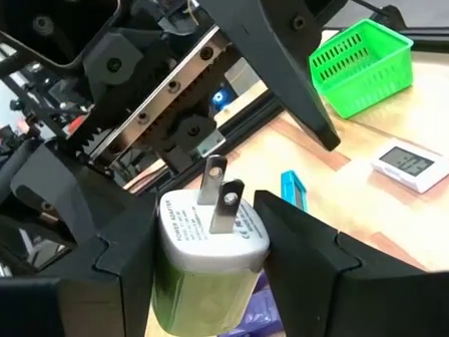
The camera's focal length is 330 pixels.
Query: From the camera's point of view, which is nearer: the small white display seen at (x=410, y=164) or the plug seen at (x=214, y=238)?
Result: plug
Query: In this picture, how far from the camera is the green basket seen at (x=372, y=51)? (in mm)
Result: 492
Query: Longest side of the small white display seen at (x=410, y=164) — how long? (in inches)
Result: 2.4
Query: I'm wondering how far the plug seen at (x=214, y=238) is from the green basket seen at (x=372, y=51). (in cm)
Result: 52.4
